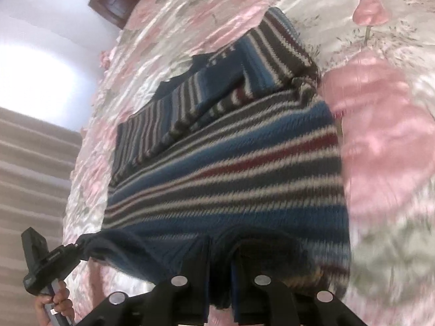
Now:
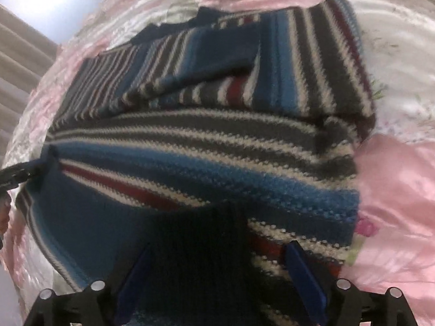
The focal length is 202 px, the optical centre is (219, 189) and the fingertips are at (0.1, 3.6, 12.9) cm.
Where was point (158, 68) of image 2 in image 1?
[187, 105]
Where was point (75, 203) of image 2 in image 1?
[159, 210]
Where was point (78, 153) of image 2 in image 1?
[146, 183]
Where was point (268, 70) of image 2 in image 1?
[253, 73]
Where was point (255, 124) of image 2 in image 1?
[260, 104]
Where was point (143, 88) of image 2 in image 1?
[184, 118]
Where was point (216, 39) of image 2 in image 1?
[215, 71]
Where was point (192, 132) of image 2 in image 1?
[227, 127]
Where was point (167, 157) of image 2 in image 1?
[218, 146]
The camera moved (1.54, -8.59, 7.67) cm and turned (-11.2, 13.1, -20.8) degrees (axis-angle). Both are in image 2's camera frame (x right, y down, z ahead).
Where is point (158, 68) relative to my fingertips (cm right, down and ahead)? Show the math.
Same point in image 1: (187, 105)
Lens distortion: too large to triangulate
Depth by eye ≈ 20.7 cm
Right of the camera ≈ -7.4 cm
Down from the camera ≈ -14.8 cm
From the fingertips = (right, down, depth) - fingertips = (-7.4, -14.8, 20.7) - (0.1, 3.6, 12.9) = (-7.5, -18.4, 7.8) cm
Would closing now pinch that exact spot? no
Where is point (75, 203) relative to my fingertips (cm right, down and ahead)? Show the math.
Same point in image 1: (159, 210)
Lens distortion: large, but it has little effect on this depth
Without the rotation = (159, 210) rotated by (11.2, -13.1, 20.8) degrees = (107, 137)
Shift in y = 137 - 203 = -66 px
Pixels from centre = 137 - 189 = -52 px
Depth = (focal length · move down - pixels from centre · move ahead) / shift = (202 · (-8.59) - (-52) · 7.67) / (-66) = (-1735.18 - (-398.84)) / (-66) = -1336.34 / (-66) = 20.2 cm
Right of the camera ≈ -17.6 cm
Down from the camera ≈ 1.7 cm
From the fingertips = (right, down, depth) - fingertips = (-17.6, 1.7, 20.2) - (0.1, 3.6, 12.9) = (-17.7, -1.9, 7.3) cm
Would closing now pinch that exact spot? no
